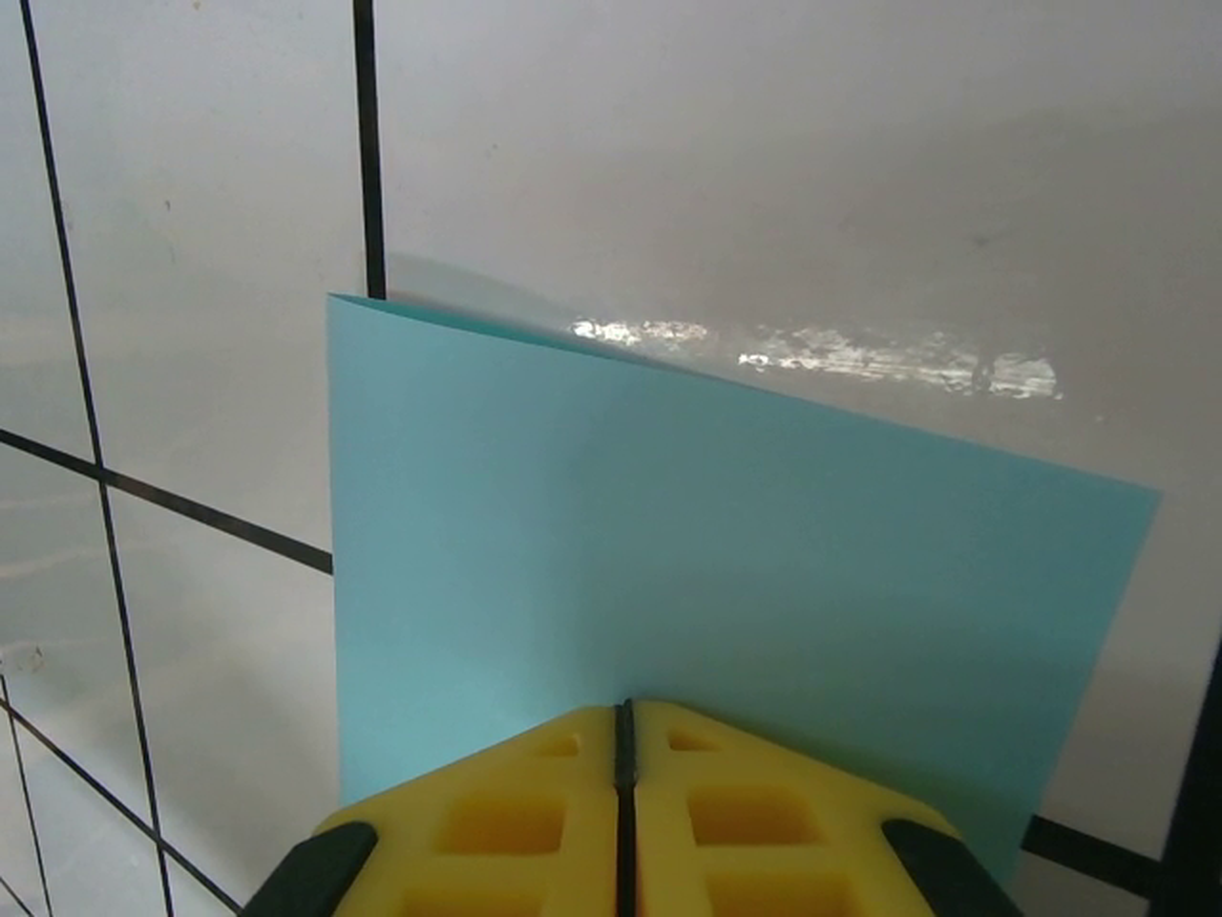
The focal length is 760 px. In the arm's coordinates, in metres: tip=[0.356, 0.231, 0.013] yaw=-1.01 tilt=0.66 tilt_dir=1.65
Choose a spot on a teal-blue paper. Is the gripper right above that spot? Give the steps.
Teal-blue paper: pixel (569, 526)
Spot straight below the gripper: (637, 736)
Error right in the image ~ -0.009 m
Error up in the image ~ 0.027 m
Image right, in the arm's axes = (cos(yaw), sin(yaw)) = (cos(-1.01), sin(-1.01)) = (0.532, -0.847)
Image up, in the arm's axes = (-sin(yaw), cos(yaw)) = (0.847, 0.532)
Move = error right * image right + error up * image up = -0.009 * (0.532, -0.847) + 0.027 * (0.847, 0.532) = (0.018, 0.022) m
Target = tip + move = (0.356, 0.231) + (0.018, 0.022) = (0.374, 0.253) m
Length of the move = sqrt(0.018**2 + 0.022**2) = 0.028 m
Lined up (within 0.02 m)? 0.028 >= 0.02, so no
